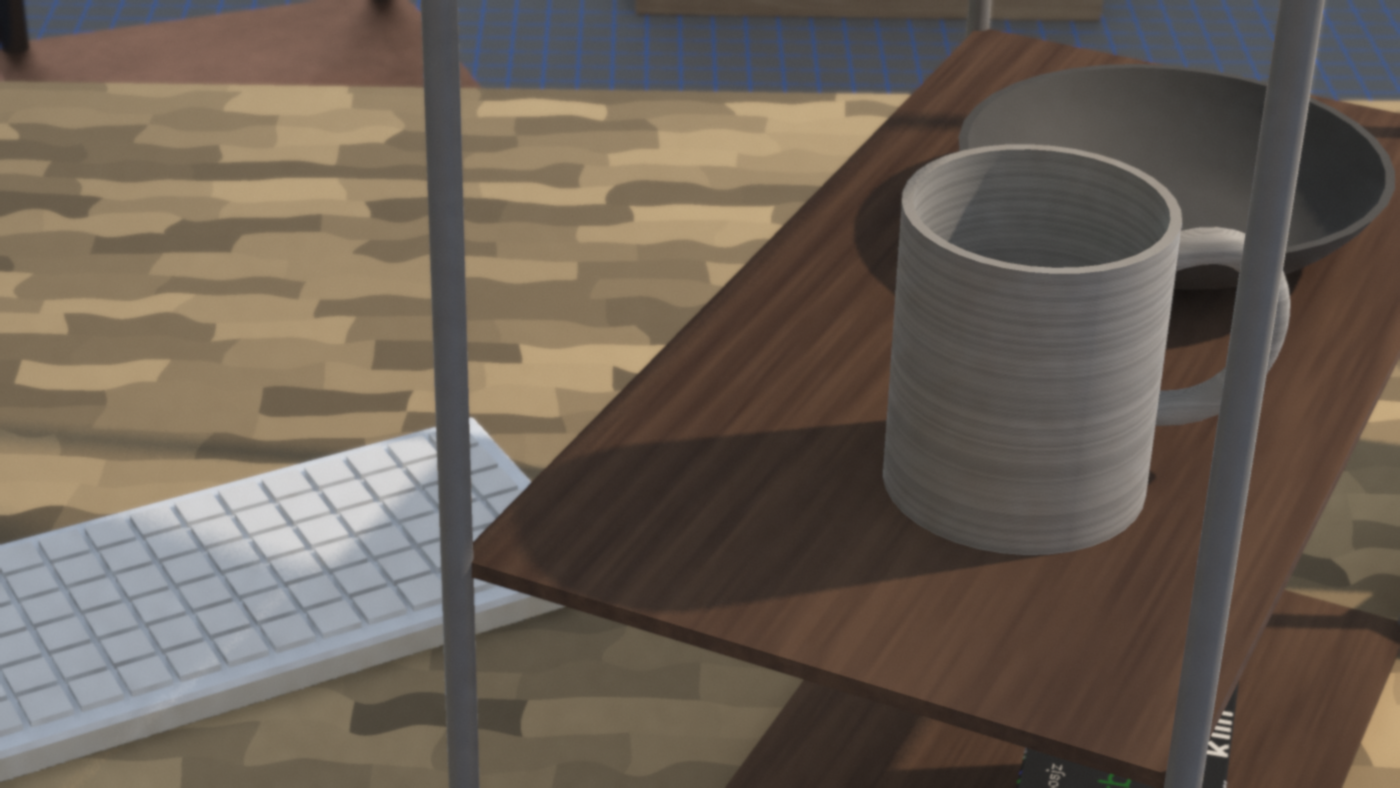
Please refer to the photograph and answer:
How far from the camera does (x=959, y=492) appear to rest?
27.84 inches

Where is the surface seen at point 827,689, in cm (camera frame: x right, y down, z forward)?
(4.9, 11.2, 100.8)

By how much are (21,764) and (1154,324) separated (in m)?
0.476

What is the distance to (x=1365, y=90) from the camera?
372.7cm

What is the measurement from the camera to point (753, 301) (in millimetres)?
826

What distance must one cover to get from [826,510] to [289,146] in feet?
2.426

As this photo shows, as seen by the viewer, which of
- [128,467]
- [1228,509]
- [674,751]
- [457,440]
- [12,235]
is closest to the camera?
[1228,509]

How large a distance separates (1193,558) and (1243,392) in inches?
5.83

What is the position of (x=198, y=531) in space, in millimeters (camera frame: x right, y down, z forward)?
(-202, 55, 1067)

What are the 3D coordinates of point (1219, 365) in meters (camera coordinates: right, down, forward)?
(0.157, -0.009, 0.799)

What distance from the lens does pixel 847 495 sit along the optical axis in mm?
734

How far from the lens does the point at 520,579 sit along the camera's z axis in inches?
27.47

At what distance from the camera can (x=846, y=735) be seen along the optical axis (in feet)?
3.230

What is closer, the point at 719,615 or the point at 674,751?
the point at 719,615

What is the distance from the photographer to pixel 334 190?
1.361 meters

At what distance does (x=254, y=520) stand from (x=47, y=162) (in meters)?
0.386

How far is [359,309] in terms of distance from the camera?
1.257 m

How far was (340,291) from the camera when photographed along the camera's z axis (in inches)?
50.06

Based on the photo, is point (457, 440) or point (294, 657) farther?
point (294, 657)

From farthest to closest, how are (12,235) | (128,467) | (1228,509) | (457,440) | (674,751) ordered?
(12,235)
(128,467)
(674,751)
(457,440)
(1228,509)

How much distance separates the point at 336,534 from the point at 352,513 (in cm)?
1.6

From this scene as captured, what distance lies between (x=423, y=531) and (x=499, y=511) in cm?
3.3

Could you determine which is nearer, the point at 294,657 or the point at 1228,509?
the point at 1228,509
